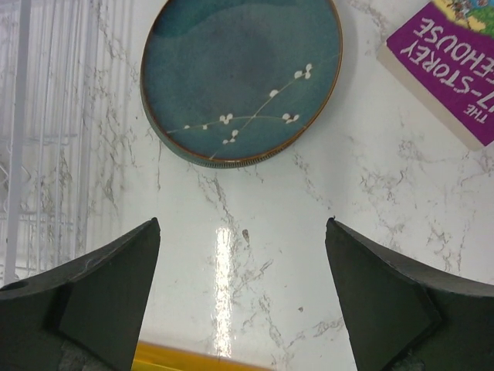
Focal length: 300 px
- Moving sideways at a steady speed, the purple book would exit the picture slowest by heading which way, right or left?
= left
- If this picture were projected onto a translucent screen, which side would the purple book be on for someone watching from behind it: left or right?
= left
